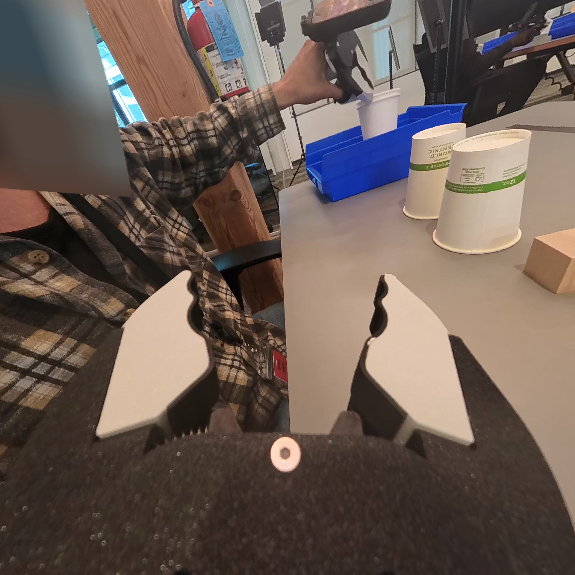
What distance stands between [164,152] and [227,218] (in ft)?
1.272

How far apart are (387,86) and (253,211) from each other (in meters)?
5.017

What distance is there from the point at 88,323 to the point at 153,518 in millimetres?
216

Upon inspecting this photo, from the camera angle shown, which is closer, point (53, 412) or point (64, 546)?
point (64, 546)

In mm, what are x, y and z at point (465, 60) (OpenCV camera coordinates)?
(1284, -1641, 1740)

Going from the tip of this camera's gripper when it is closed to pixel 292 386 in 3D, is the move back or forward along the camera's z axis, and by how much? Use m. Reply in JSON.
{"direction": "forward", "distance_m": 0.077}

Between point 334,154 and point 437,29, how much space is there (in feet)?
6.088

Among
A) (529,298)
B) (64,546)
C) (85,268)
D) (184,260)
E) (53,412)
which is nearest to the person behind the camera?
(64,546)

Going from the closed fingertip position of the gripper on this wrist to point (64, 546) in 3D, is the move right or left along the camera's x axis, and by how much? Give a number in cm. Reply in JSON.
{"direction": "left", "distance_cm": 3.5}

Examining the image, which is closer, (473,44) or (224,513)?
(224,513)

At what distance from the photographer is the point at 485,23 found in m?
2.589

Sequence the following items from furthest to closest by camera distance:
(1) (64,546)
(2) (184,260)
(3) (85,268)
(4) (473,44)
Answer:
(4) (473,44)
(2) (184,260)
(3) (85,268)
(1) (64,546)

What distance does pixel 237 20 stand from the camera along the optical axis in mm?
3553

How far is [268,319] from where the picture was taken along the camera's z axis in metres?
0.505

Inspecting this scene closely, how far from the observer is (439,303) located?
0.803 ft

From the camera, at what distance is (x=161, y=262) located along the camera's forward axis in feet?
1.002

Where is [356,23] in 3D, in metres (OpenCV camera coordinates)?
(0.101, -0.387, 0.354)

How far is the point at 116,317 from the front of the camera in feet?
0.718

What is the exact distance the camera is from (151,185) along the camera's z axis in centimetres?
37.7

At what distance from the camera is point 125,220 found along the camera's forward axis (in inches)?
11.47

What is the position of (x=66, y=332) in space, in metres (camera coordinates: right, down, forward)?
(-0.173, 0.036, 0.189)

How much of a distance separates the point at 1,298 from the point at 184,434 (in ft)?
0.673

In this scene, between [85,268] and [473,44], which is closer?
[85,268]

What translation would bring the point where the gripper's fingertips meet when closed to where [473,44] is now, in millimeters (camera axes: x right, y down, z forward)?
(1279, -1660, 1512)

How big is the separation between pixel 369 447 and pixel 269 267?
0.914 meters

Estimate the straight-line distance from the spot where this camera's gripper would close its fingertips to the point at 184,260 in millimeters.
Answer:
248

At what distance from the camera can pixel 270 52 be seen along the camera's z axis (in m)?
3.816
